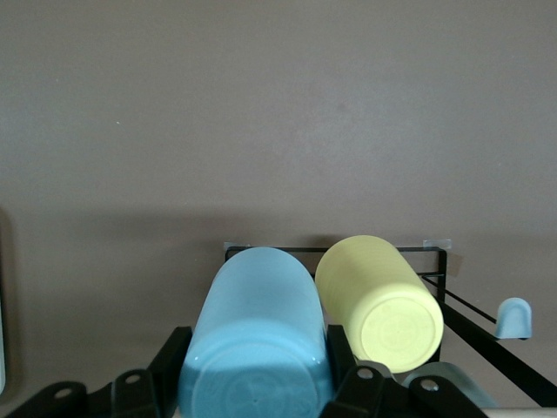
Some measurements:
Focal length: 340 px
Query: How far is point (459,97) from me, looking through this camera?
A) 54.1 centimeters
B) 85.6 centimeters
C) 21.7 centimeters
D) 34.2 centimeters
Result: D) 34.2 centimeters
Query: How far is point (264,113) from me, looking through this camera?
A) 33.4 centimeters
B) 23.2 centimeters
Result: A) 33.4 centimeters
Query: How far is point (289,41) from me, looking through this camera?
A) 32.7 centimeters
B) 12.5 centimeters
C) 20.3 centimeters
D) 7.8 centimeters
Result: A) 32.7 centimeters
Query: How far is point (273,99) from me, looking through this camera?
A) 71.2 centimeters
B) 33.3 centimeters
Result: B) 33.3 centimeters
